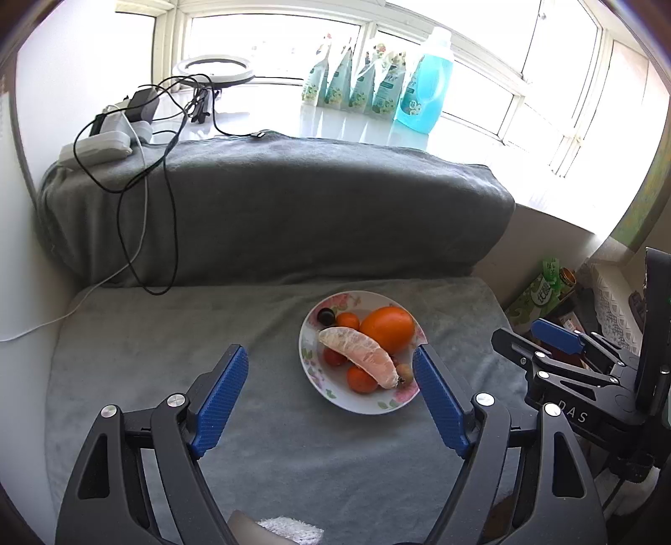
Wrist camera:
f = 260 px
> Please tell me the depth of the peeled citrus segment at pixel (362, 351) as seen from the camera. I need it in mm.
292 mm
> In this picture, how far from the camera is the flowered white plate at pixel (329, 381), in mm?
295 mm
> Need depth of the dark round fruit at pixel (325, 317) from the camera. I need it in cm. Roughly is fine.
33 cm
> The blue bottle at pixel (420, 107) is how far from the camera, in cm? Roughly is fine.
51 cm
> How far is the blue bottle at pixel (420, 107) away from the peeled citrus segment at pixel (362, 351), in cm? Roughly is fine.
59 cm
